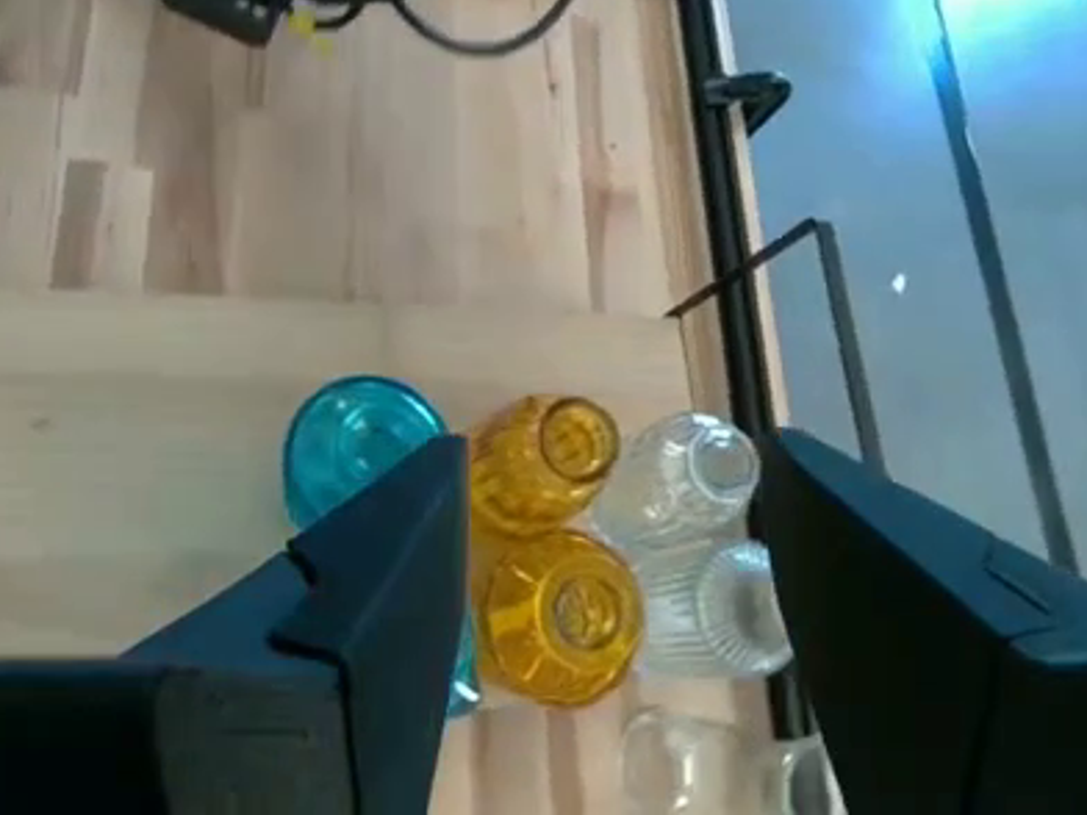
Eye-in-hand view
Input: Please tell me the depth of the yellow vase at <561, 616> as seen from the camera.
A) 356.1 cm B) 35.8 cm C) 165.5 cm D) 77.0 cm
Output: B
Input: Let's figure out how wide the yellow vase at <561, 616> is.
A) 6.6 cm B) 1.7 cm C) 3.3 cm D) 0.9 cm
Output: A
